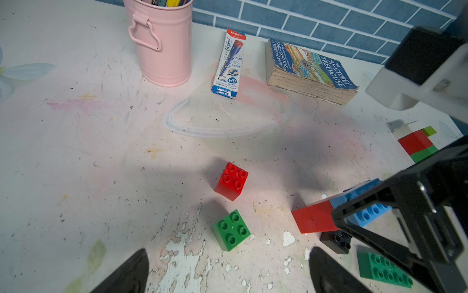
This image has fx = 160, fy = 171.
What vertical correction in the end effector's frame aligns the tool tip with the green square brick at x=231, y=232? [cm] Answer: The gripper should go 7 cm down.
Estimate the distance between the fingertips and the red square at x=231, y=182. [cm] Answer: I'd put it at 12 cm.
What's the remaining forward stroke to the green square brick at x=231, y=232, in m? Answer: Still 0.07 m.
